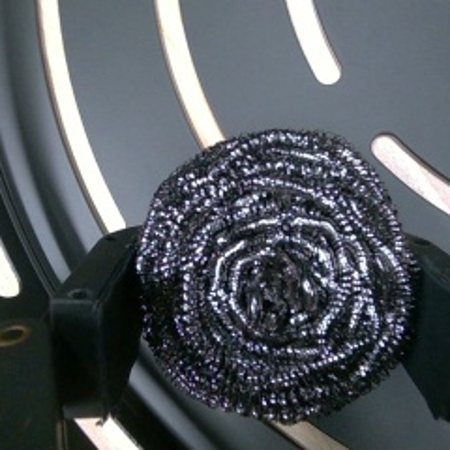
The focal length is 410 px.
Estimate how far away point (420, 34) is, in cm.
12.0
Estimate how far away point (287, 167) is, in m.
0.07
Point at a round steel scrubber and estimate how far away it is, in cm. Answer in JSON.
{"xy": [274, 263], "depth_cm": 6.6}
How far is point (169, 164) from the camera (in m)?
0.13
